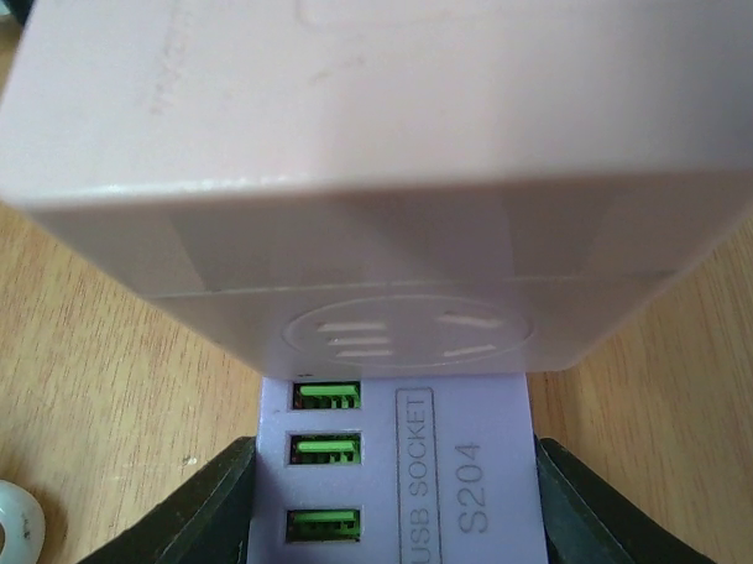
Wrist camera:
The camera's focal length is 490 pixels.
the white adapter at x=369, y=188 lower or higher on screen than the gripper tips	higher
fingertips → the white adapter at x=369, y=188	76 mm
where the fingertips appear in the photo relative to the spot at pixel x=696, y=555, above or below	above
